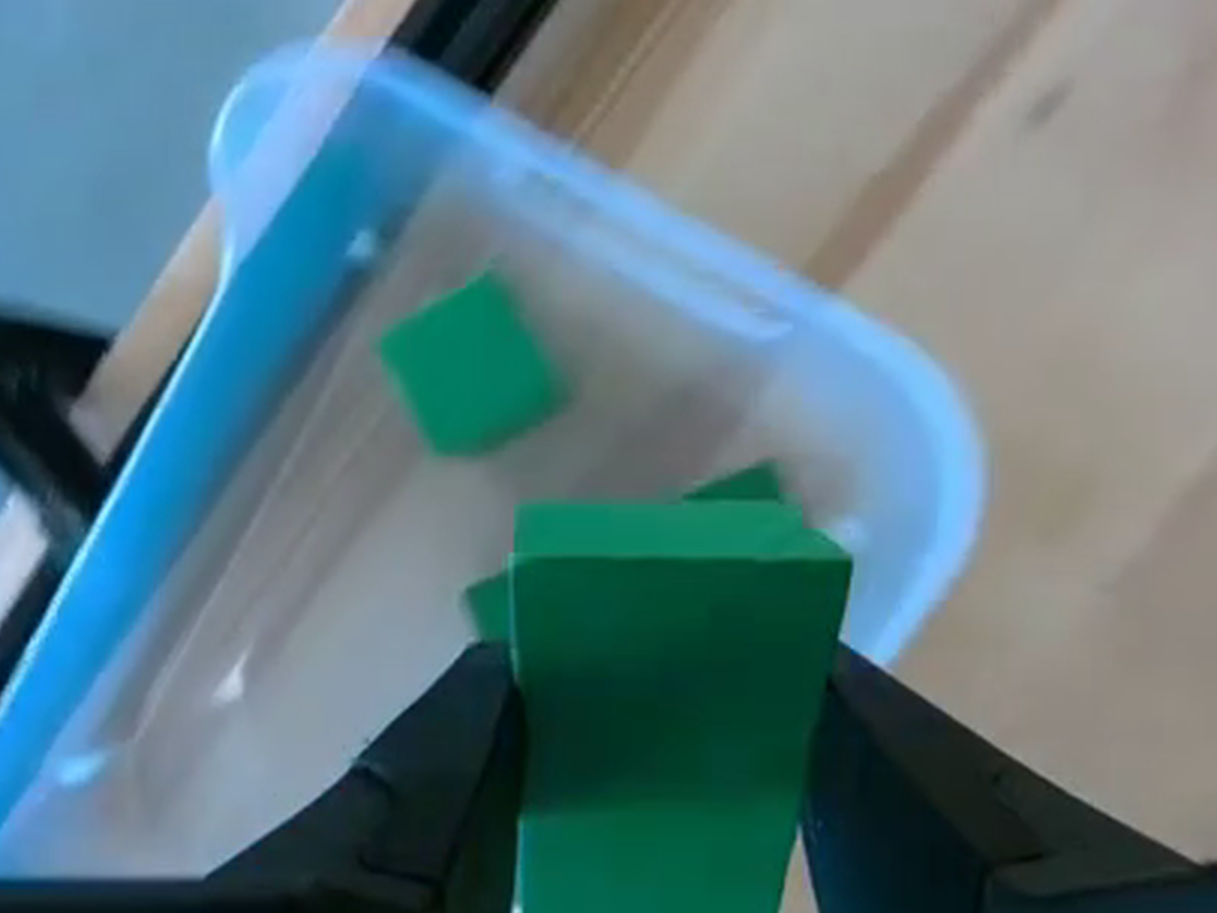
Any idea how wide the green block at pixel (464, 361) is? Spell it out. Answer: thirty-two millimetres
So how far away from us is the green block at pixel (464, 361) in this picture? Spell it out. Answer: two hundred ten millimetres
